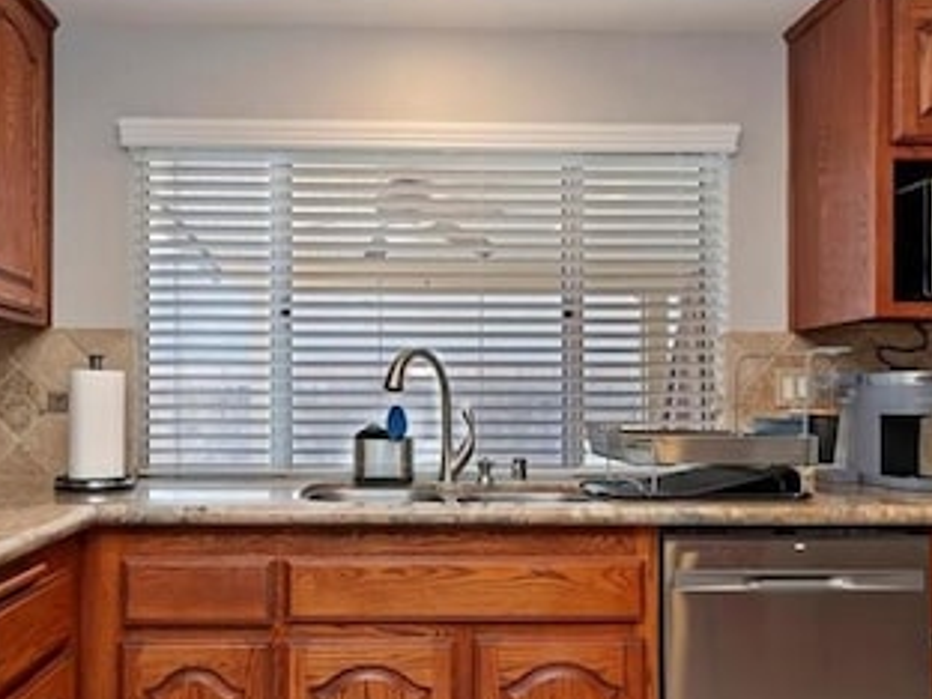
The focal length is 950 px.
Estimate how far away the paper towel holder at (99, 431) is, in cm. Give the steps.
Edge pixels: (95, 355), (94, 493)
Real size ≈ 34.4 cm
Size in the image = √((95 - 94)² + (493 - 355)²) = 138 px
Depth = focal length · real size / size in the image = 950 · 34.4 / 138 = 236.8 cm
